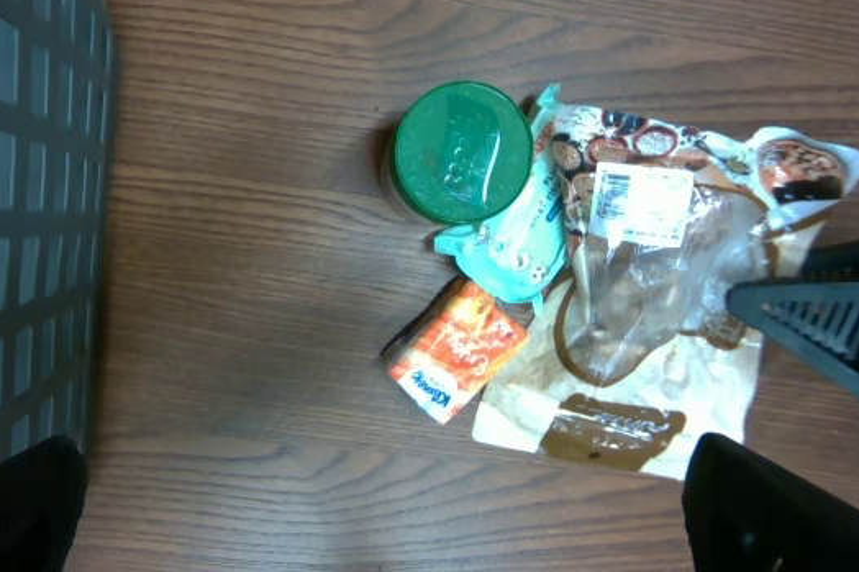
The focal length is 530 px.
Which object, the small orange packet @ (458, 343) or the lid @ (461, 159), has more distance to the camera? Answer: small orange packet
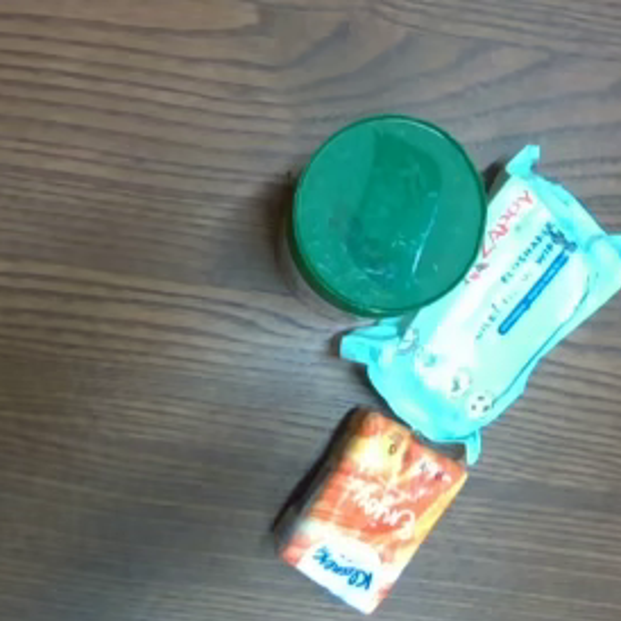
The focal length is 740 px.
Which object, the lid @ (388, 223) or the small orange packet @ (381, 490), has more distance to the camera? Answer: small orange packet
